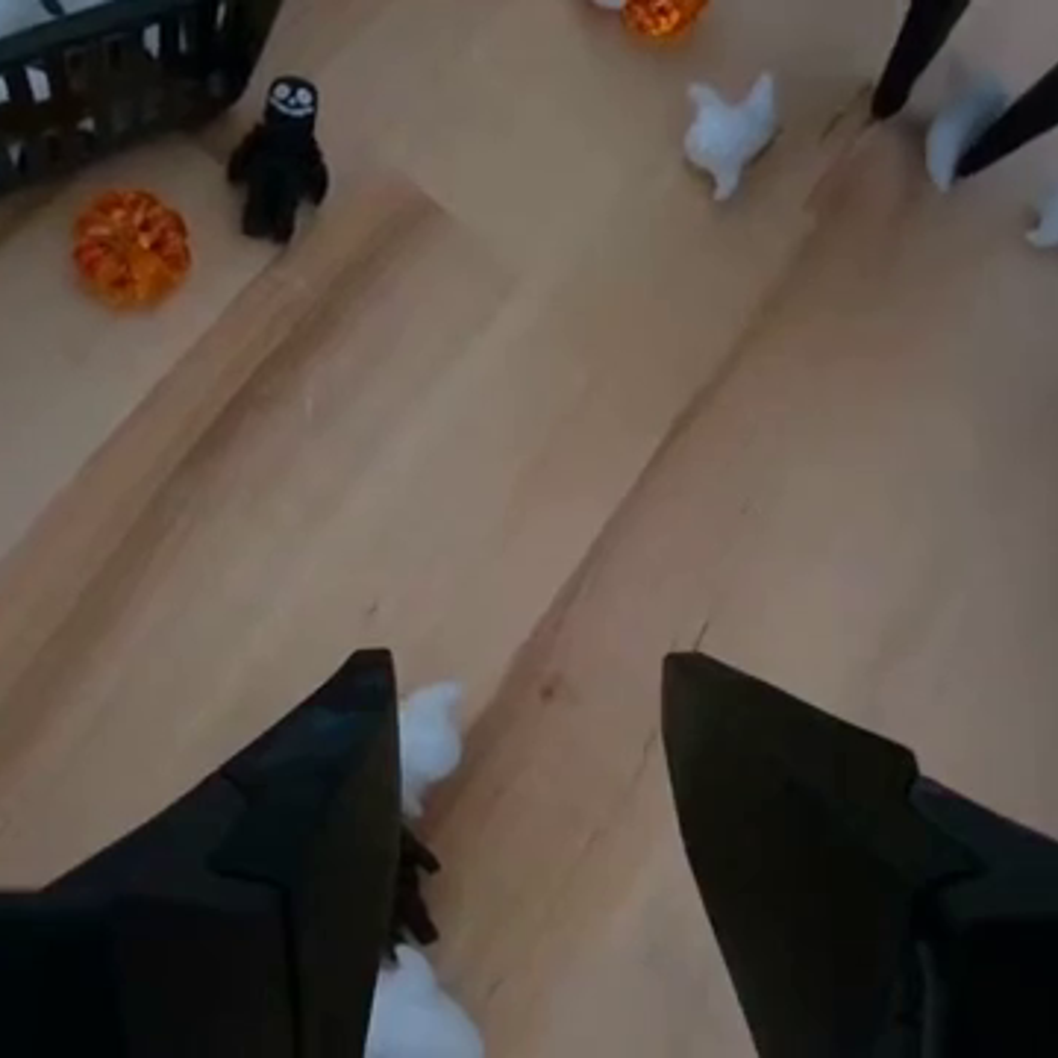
(1) Planning a pinch grasp on the orange pumpkin: how wide is it, in inches? A rough figure will do.
Solution: Roughly 1 inch
(2) Say how far the white ghost near column 433, row 745 is from the orange pumpkin near column 130, row 248. Give it in inches. A rough figure will do.
Solution: Roughly 5 inches
(3) Find the depth of the orange pumpkin. Give it in inches. A rough figure will do.
Solution: Roughly 8 inches
